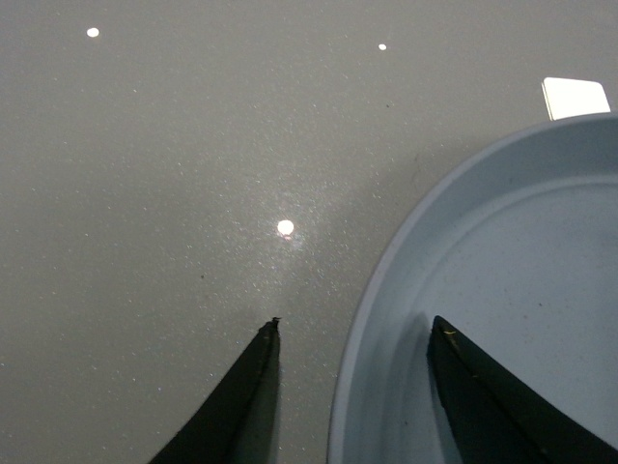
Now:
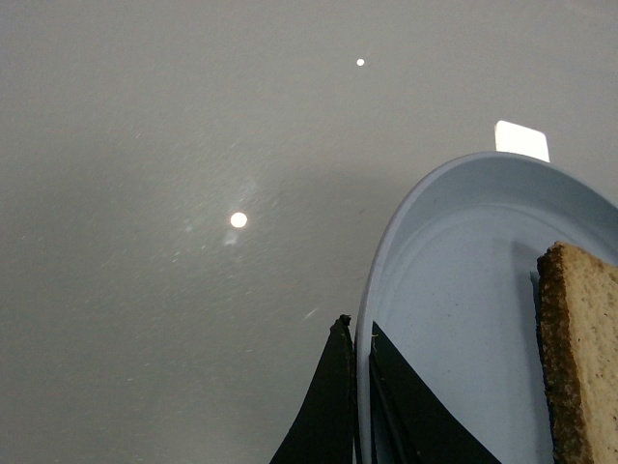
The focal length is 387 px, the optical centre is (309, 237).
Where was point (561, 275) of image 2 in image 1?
out of view
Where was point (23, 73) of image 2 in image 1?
[18, 68]
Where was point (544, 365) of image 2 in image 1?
out of view
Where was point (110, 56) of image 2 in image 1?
[130, 27]
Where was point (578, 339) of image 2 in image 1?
out of view
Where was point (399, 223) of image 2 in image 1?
moved
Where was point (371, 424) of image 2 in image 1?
on the gripper
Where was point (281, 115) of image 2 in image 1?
[381, 65]
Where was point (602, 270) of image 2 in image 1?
out of view
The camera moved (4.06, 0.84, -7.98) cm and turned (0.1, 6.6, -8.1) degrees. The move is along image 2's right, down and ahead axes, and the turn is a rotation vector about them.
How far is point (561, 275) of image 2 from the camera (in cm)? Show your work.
In image 1: out of view, so can't triangulate
Depth ≈ 14.9 cm
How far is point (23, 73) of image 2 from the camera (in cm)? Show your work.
In image 1: (18, 68)
Lens distortion: small
Without the rotation = (18, 68) rotated by (-0.1, -6.6, 8.1) degrees = (-28, 6)
Disparity in y = 6 - 73 = -67 px
Pixels from centre = 6 - 237 = -231 px
Depth = (focal length * move down - pixels from centre * move ahead) / disparity = (387 * 0.84 - (-231) * (-7.98)) / (-67) = (325.08 - 1843.38) / (-67) = -1518.3 / (-67) = 22.7 cm
